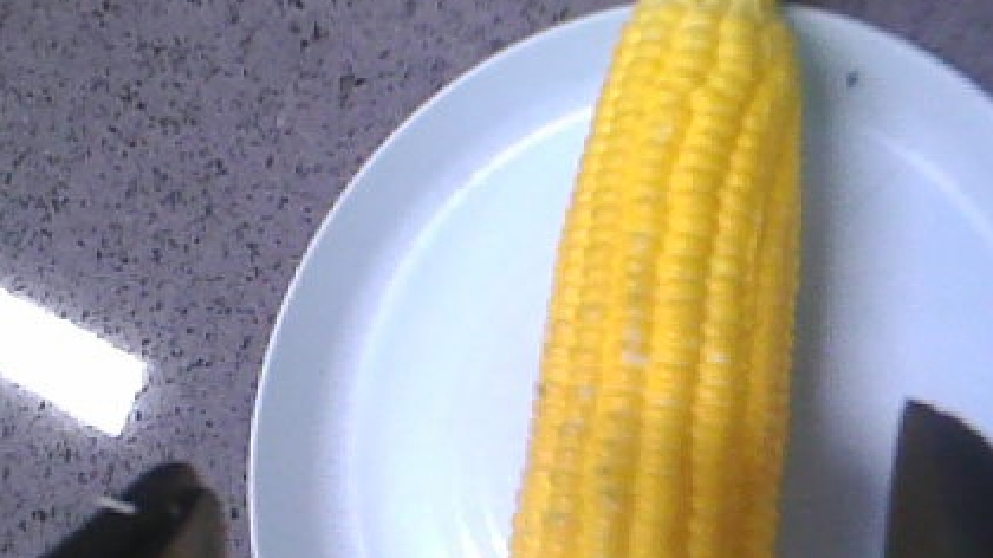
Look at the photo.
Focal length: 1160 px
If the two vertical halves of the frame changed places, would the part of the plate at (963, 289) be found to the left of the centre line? Yes.
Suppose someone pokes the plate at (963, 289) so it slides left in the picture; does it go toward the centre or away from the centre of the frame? Toward the centre.
